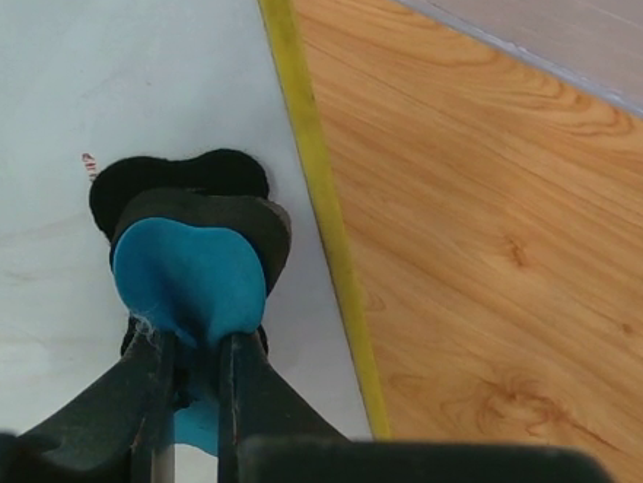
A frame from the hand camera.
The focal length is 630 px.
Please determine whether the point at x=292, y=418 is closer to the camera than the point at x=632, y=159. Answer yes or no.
Yes
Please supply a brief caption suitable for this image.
Gripper over a stack of curved pieces
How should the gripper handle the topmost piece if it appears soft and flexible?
Grip it gently, without over-squeezing.
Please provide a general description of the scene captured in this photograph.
A stack of flat, curved pieces in black, dark grey and blue appears at the gripper, above a pale surface. A yellow strip borders the pale surface, and a wood-grain surface lies beyond it.
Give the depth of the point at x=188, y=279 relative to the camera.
0.116 m
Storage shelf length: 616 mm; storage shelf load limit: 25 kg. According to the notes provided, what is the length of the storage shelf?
The storage shelf is 616 mm long.
